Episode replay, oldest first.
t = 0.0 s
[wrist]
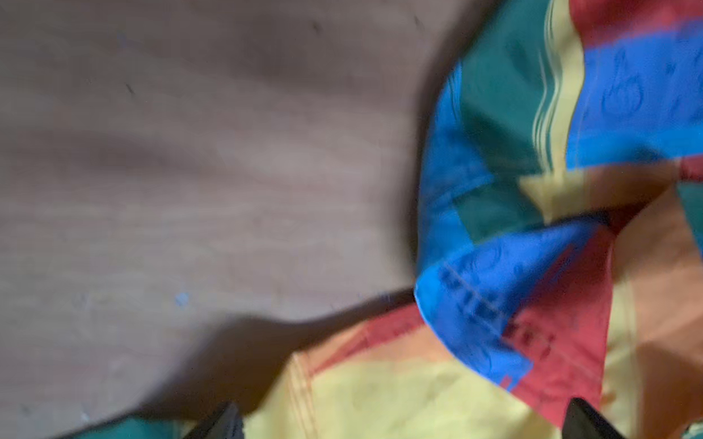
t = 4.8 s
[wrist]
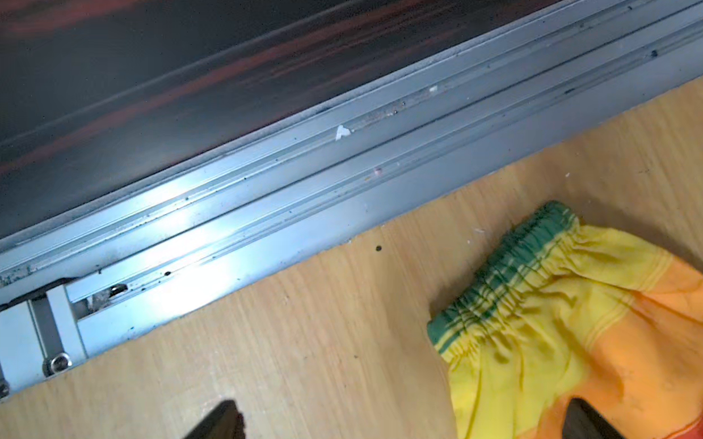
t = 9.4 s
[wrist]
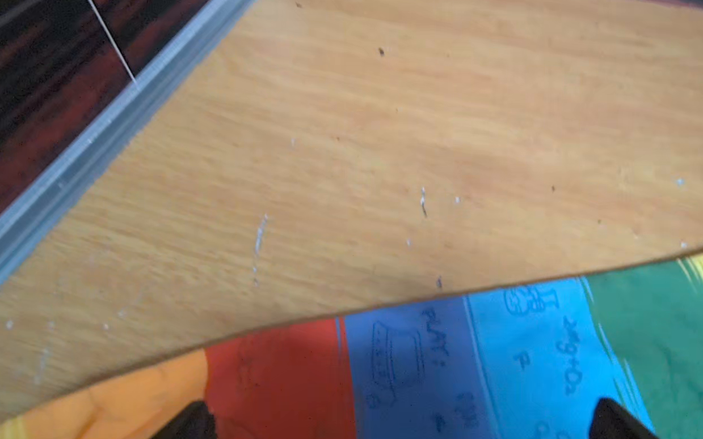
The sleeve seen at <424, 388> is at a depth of 14.9cm.
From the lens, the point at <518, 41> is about 28.4cm away.
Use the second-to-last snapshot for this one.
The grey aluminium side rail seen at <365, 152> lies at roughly 21.1cm from the camera.
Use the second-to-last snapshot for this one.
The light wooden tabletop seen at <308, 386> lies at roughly 19.3cm from the camera.
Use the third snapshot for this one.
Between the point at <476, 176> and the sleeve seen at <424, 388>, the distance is 11.3cm.
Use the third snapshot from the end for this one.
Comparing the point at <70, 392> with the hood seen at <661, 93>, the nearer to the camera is the point at <70, 392>.
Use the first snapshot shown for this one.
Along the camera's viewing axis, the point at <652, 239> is 17.7cm out.
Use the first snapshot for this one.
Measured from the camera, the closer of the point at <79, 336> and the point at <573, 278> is the point at <79, 336>.
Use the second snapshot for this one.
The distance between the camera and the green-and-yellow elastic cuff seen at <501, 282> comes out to 18.6cm.
